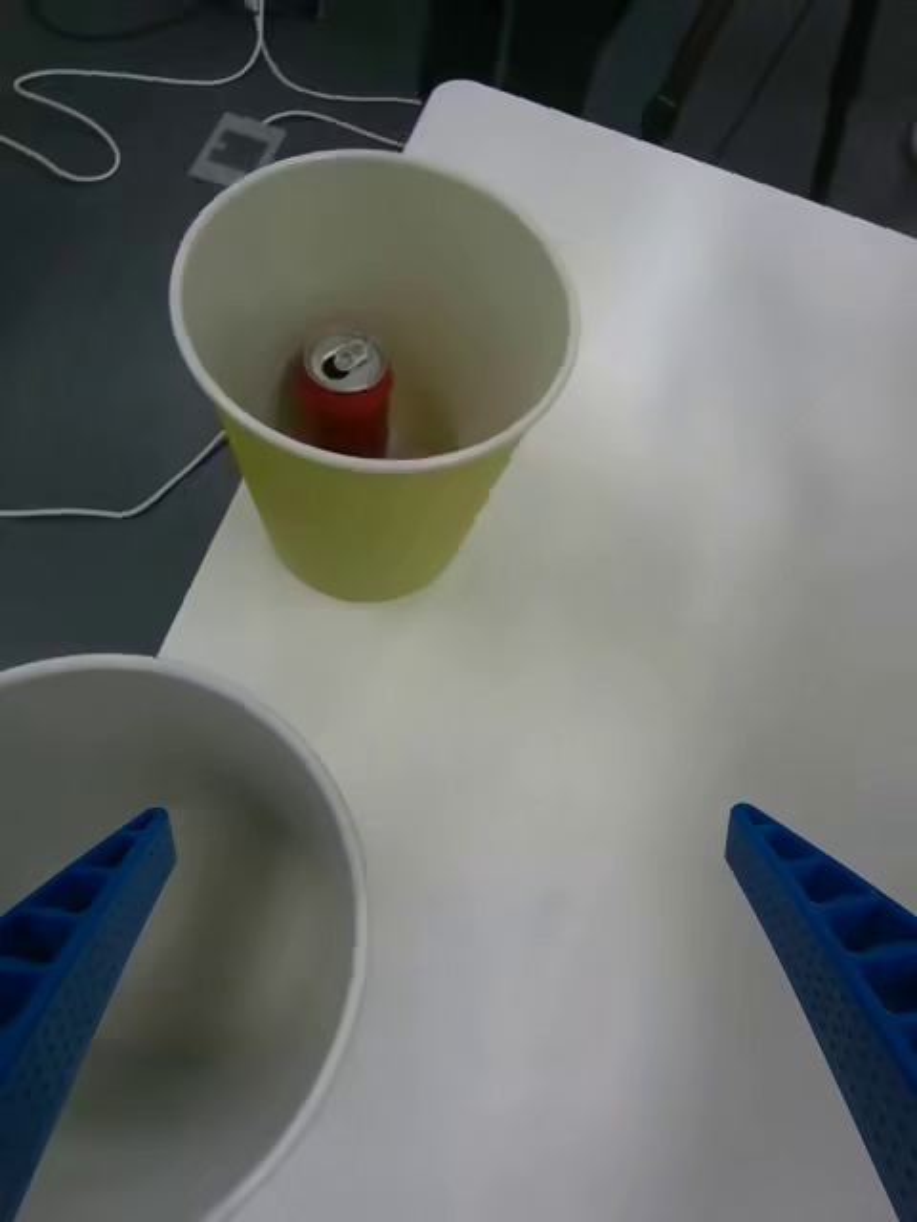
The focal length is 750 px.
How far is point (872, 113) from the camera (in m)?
2.130
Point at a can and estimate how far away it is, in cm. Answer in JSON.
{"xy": [342, 392], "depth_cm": 46.3}
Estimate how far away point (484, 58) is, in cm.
196.6
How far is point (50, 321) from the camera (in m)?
1.495
